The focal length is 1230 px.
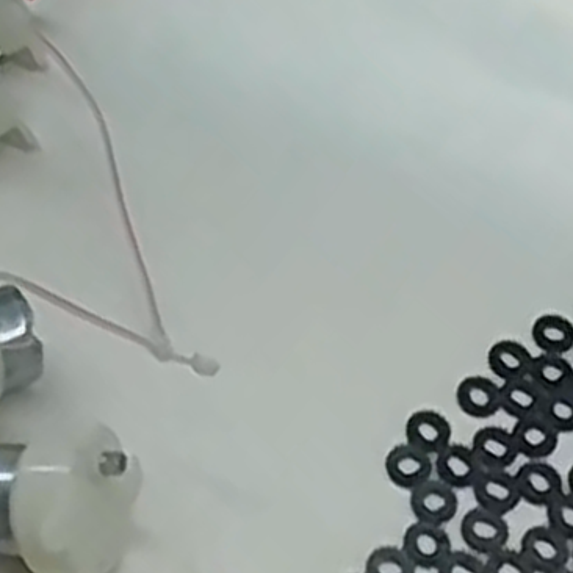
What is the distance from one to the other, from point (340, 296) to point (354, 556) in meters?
0.067

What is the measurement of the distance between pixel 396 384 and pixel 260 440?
1.42 inches

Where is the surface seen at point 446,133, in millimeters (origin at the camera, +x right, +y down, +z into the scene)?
(45, -43, 345)

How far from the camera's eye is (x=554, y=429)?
11.75 inches

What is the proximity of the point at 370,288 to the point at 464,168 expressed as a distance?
0.049 meters

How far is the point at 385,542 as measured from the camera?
0.283 m

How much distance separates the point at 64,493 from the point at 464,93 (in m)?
0.169

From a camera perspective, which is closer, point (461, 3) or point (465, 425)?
point (465, 425)

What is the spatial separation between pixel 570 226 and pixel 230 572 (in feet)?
0.422

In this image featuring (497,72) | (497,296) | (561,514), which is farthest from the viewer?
(497,72)

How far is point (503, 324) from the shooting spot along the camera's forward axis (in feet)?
1.027

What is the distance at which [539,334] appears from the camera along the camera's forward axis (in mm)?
312

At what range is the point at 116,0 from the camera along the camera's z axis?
1.184ft

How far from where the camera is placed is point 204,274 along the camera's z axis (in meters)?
0.311

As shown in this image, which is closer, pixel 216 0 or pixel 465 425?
pixel 465 425

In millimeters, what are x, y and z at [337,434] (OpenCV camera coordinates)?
(12, 35, 296)

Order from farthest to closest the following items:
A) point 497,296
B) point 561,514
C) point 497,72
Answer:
1. point 497,72
2. point 497,296
3. point 561,514

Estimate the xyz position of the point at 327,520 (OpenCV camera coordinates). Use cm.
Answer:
(0.9, 5.3, 28.5)

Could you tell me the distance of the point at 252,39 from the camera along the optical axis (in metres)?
0.352

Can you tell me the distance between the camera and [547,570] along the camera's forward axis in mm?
280

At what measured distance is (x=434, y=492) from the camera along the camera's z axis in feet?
0.949

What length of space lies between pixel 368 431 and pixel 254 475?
29 mm

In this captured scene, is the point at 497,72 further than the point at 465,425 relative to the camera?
Yes
